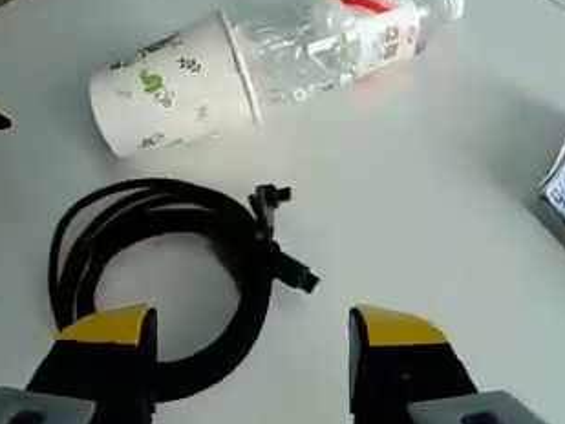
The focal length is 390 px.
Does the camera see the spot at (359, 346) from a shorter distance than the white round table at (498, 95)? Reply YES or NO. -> YES
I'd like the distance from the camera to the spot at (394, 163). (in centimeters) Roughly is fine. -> Roughly 21 centimeters.
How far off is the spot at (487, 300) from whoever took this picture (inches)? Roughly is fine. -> Its depth is about 6 inches.
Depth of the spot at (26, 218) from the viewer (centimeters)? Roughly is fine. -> It's 20 centimeters away.
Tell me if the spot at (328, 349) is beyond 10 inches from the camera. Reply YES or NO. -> NO
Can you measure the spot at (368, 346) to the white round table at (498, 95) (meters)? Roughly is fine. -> Approximately 0.22 meters.
